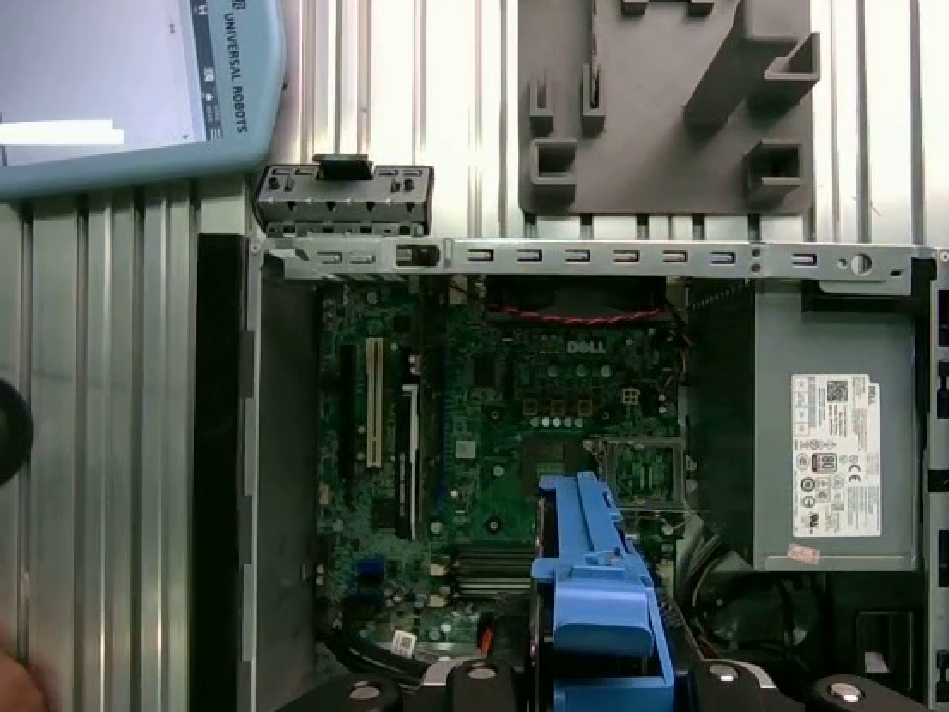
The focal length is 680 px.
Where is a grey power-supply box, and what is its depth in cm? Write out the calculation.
Pixel: (833, 446)
Opposite edges: (806, 295), (806, 563)
Size in the image = 563 - 295 = 268 px
Physical size ≈ 12.7 cm
Distance = focal length × physical size / size in the image = 680 × 12.7 / 268 = 32.2 cm
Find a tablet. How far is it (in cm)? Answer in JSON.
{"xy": [120, 54], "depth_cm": 45.1}
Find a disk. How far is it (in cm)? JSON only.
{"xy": [592, 594], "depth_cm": 12.6}
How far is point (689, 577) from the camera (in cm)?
45.5
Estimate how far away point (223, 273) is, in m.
0.305
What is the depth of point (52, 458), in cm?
47.3
